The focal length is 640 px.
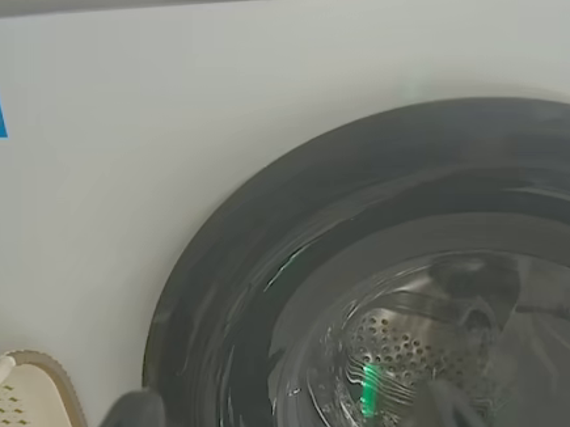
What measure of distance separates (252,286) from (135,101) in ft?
0.472

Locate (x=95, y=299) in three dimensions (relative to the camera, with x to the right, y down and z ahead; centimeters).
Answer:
(-14.7, 6.8, 50.1)

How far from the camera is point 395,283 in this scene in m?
0.473

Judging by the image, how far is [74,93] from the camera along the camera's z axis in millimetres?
455

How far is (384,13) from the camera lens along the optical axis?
0.397 metres

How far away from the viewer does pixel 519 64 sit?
0.385 meters

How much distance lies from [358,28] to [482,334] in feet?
0.784

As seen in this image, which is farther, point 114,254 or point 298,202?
point 114,254

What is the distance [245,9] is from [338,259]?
0.166m

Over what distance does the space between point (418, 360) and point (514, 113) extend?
0.217 metres

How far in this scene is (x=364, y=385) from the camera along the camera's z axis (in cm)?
51.9

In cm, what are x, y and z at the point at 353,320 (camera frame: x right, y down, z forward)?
(5.4, 8.4, 49.3)

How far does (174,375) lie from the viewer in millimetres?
458

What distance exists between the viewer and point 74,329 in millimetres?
515

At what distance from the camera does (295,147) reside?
39.6 cm

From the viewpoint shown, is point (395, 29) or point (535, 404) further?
point (535, 404)

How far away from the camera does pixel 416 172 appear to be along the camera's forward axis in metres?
0.394

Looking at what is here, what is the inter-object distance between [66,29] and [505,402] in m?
0.416

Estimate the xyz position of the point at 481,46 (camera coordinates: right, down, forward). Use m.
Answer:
(0.114, -0.095, 0.388)

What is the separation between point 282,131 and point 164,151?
0.272 feet

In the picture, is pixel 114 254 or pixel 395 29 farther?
pixel 114 254
